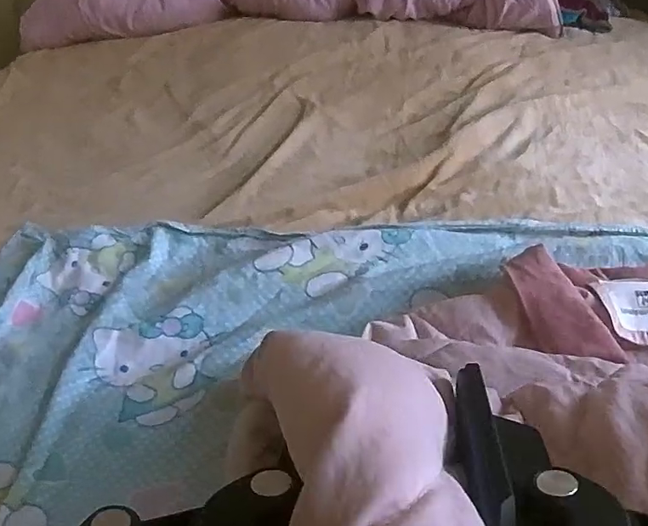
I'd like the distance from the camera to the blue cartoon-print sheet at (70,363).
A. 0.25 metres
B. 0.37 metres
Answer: B
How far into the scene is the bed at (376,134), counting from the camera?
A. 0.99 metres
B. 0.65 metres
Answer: B
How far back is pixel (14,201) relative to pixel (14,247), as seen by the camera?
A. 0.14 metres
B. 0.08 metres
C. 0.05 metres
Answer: B
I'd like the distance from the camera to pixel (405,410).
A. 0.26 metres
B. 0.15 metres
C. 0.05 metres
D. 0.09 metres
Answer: D
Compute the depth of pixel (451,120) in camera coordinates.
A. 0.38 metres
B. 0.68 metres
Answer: B
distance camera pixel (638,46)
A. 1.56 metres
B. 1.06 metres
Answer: B
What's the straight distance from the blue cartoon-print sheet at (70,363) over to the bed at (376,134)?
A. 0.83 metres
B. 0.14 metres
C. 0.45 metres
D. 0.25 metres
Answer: C
